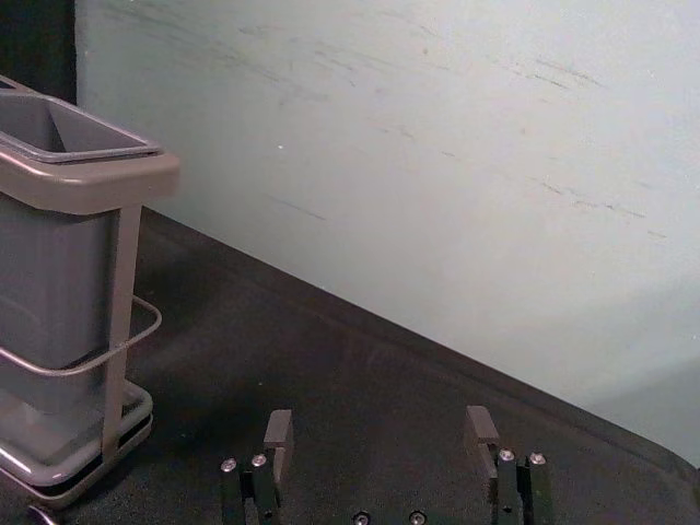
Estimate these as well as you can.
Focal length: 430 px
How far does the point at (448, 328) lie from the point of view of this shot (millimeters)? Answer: 756 mm
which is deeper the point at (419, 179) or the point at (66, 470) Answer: The point at (419, 179)
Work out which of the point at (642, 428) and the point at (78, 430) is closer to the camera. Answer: The point at (78, 430)
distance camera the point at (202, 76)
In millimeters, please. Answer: 730 mm
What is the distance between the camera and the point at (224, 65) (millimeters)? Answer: 710 mm
